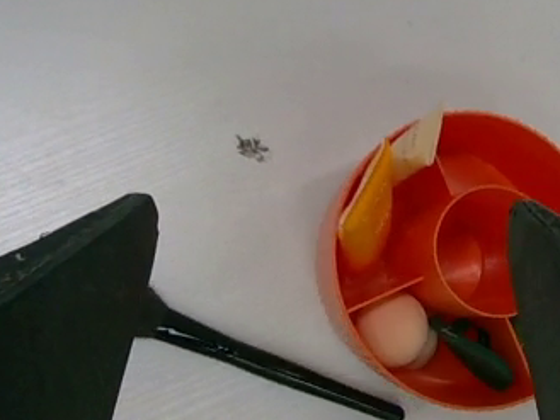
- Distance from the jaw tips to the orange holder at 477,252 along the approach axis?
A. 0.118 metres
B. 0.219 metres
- A
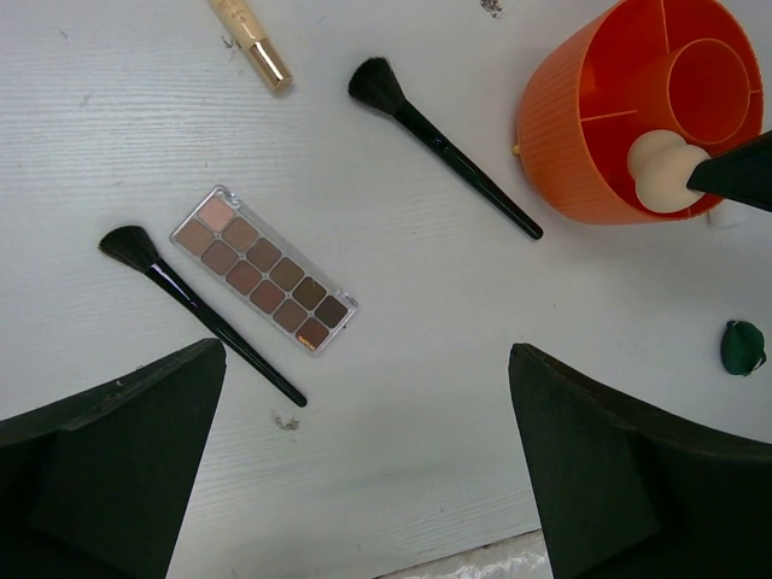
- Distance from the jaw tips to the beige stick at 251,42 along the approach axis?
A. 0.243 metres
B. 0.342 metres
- A
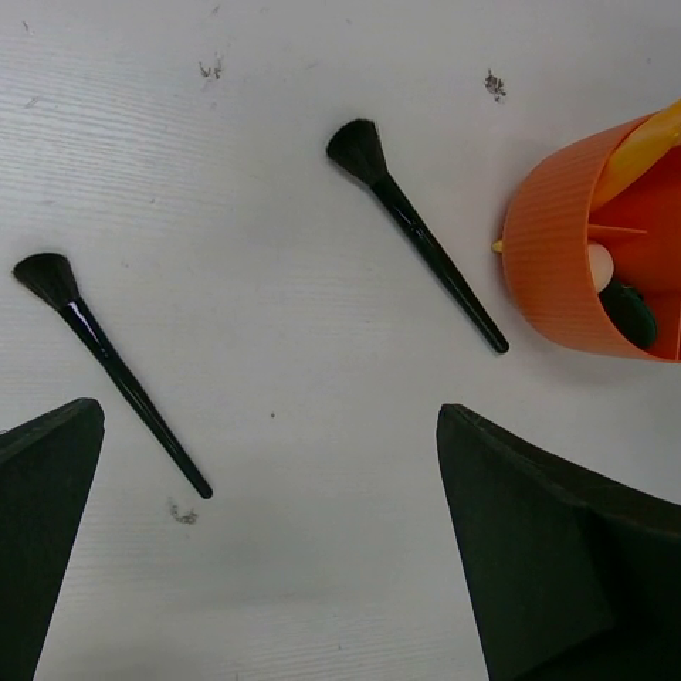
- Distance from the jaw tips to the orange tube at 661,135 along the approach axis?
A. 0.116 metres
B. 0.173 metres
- B
